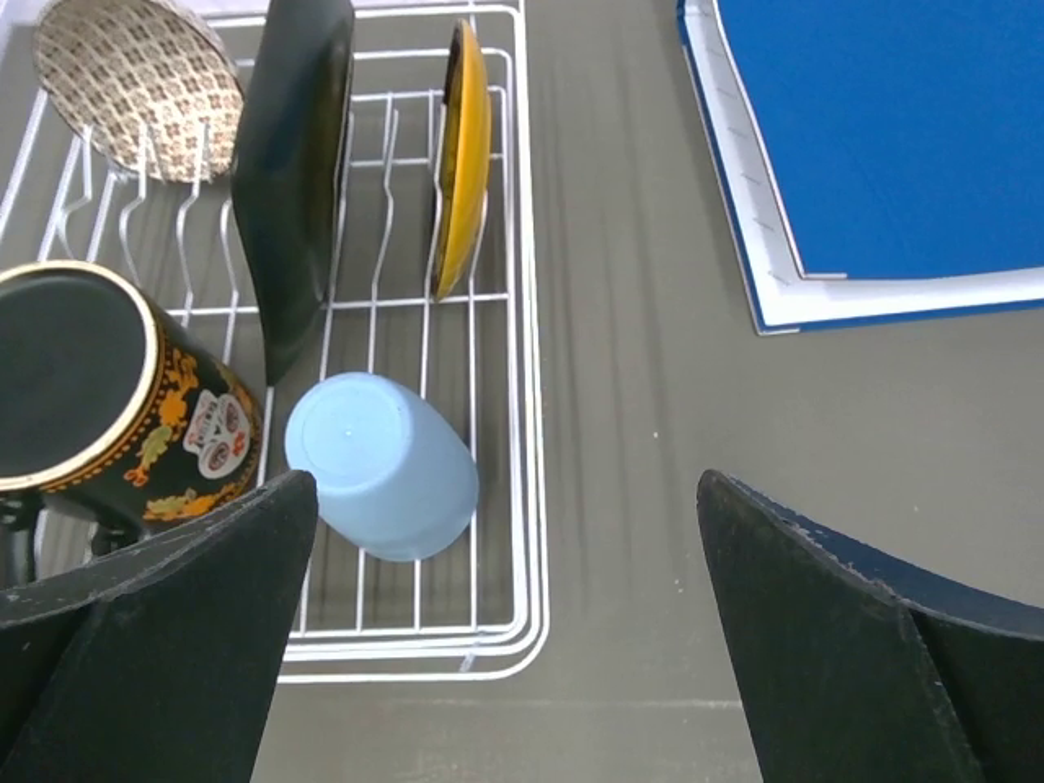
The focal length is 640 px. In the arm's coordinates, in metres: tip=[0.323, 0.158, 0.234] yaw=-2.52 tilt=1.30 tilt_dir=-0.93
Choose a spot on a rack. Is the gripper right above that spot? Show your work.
Rack: at (522, 490)
Spot straight below the gripper: (537, 599)
Error right in the image ≈ -0.008 m
Error up in the image ≈ 0.061 m
Image right, in the arm's axes = (cos(yaw), sin(yaw)) = (cos(-2.52), sin(-2.52)) = (-0.813, -0.582)
Image up, in the arm's axes = (-sin(yaw), cos(yaw)) = (0.582, -0.813)
Move = error right × image right + error up × image up = -0.008 × (-0.813, -0.582) + 0.061 × (0.582, -0.813) = (0.042, -0.045) m
New position = tip + move = (0.323, 0.158) + (0.042, -0.045) = (0.365, 0.113) m
Length of the move = √(0.042² + (-0.045)²) = 0.062 m
Lined up (within 0.02 m)? 0.062 ≥ 0.02, so no
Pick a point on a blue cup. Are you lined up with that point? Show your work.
Blue cup: at (384, 465)
Spot straight below the gripper: (537, 599)
Error right in the image ≈ -0.055 m
Error up in the image ≈ 0.036 m
Image right, in the arm's axes = (cos(yaw), sin(yaw)) = (cos(-2.52), sin(-2.52)) = (-0.813, -0.582)
Image up, in the arm's axes = (-sin(yaw), cos(yaw)) = (0.582, -0.813)
Move = error right × image right + error up × image up = -0.055 × (-0.813, -0.582) + 0.036 × (0.582, -0.813) = (0.066, 0.003) m
New position = tip + move = (0.323, 0.158) + (0.066, 0.003) = (0.389, 0.161) m
Length of the move = √(0.066² + 0.003²) = 0.066 m
Lined up (within 0.02 m)? 0.066 ≥ 0.02, so no
